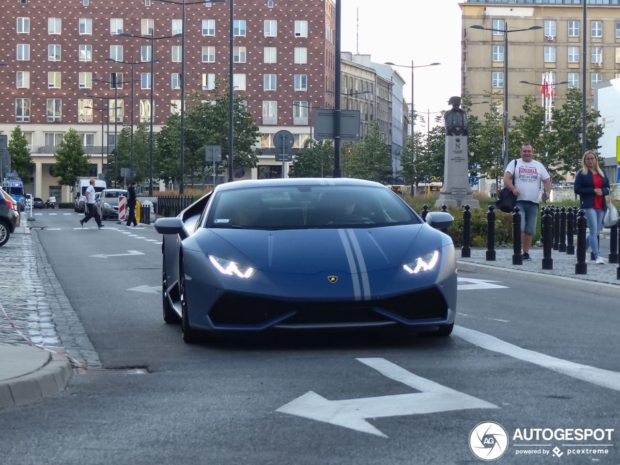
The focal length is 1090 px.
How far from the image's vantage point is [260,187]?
9023mm

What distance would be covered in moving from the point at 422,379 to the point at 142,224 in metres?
40.8

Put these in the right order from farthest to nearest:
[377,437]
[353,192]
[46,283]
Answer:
[46,283] → [353,192] → [377,437]

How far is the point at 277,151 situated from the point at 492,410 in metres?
27.3

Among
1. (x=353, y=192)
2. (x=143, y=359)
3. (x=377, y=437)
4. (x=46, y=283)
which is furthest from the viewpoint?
(x=46, y=283)

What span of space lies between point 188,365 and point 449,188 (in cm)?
2565

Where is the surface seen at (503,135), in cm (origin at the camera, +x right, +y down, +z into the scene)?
(1199, -600, 6744)

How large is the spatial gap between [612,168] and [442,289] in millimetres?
67889

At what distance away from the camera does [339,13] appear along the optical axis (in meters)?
26.8

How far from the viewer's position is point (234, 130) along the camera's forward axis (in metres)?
73.1

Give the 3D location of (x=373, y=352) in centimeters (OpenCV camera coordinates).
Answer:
(44, 82, 746)

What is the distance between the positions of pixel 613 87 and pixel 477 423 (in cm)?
6948

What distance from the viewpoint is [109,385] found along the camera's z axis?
6.39 metres

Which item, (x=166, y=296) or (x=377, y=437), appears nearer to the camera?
(x=377, y=437)

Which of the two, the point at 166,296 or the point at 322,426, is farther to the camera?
the point at 166,296

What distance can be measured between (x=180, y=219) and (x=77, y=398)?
12.6ft

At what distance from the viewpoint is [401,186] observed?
7962 centimetres

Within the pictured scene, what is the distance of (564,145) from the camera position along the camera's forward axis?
7175cm

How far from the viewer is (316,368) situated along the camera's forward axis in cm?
680

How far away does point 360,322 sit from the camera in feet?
24.7

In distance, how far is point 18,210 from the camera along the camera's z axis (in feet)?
93.6

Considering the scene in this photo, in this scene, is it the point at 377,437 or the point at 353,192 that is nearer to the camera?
the point at 377,437

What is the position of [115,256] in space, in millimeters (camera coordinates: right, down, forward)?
(-3745, 462, 21016)
